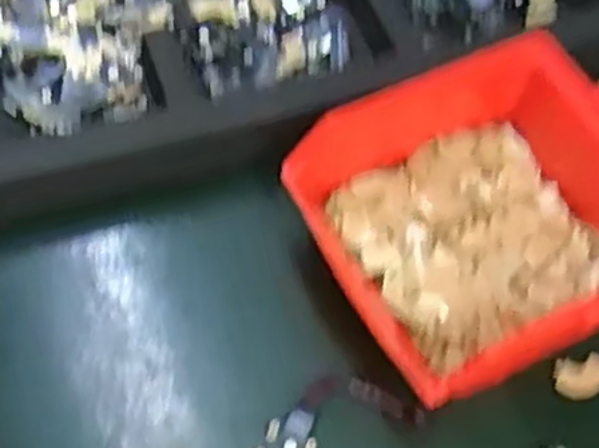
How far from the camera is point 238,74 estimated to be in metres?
0.432

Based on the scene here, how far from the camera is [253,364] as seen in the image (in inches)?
14.36

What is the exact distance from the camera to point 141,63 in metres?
0.422

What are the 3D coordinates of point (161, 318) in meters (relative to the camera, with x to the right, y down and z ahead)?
(-0.061, 0.042, 0.375)

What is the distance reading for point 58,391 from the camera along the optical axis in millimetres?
344

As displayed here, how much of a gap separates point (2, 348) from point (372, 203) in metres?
0.176

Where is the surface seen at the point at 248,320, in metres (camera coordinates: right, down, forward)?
(-0.023, 0.043, 0.378)

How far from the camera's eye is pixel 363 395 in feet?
1.196

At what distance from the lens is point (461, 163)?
1.355ft

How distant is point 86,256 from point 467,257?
0.170 meters

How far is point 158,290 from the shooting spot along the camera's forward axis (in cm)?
38.2

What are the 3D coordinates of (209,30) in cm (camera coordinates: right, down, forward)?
(-4.6, -9.8, 43.8)

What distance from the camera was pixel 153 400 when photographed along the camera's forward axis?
350 millimetres

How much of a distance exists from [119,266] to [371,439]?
13.3 centimetres

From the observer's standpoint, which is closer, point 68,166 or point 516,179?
point 68,166

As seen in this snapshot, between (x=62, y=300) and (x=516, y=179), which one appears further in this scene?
(x=516, y=179)

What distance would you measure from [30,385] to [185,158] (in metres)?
0.123

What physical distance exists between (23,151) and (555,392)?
25.4 cm

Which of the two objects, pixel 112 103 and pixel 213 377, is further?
pixel 112 103

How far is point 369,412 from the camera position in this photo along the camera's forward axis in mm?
362

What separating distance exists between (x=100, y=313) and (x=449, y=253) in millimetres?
156
